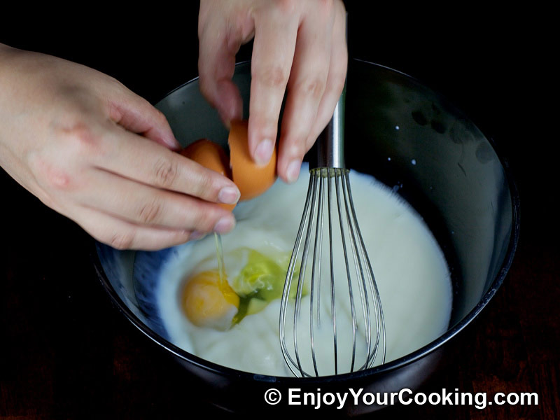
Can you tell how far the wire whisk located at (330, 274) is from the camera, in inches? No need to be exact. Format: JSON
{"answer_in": 25}
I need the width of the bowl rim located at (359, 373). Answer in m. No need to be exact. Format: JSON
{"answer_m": 0.22}
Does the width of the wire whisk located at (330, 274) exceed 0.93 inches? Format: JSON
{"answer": true}
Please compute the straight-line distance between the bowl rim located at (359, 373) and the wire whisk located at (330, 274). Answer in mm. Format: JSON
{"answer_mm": 161}
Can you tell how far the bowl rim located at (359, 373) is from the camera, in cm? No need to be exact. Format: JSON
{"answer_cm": 48}
